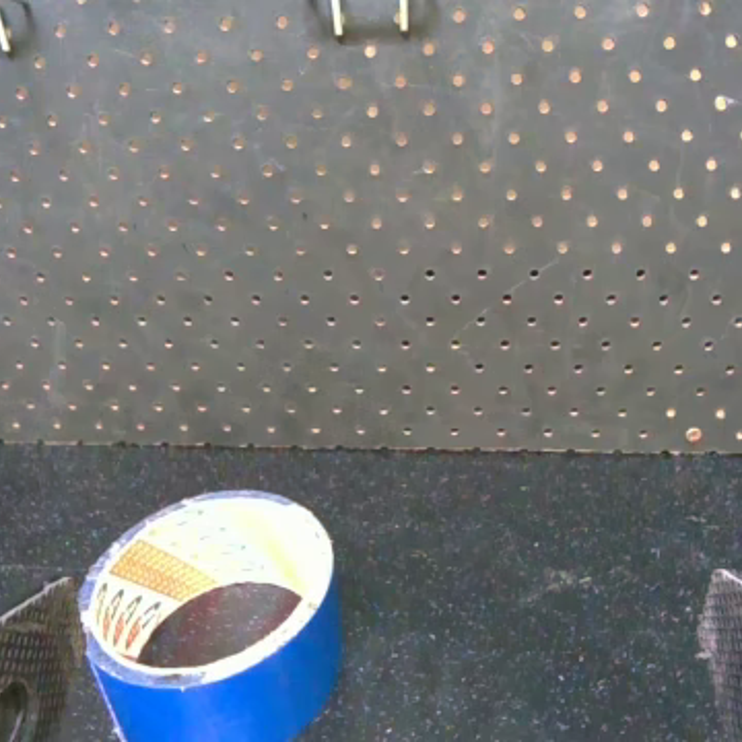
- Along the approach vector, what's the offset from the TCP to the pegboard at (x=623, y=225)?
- 9.7 inches
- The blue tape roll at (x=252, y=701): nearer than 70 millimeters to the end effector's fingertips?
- no
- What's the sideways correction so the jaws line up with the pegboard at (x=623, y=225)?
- 4.2 inches right
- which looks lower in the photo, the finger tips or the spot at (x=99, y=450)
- the finger tips
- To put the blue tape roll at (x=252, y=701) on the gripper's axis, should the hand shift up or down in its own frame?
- down
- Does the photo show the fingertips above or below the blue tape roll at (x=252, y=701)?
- above
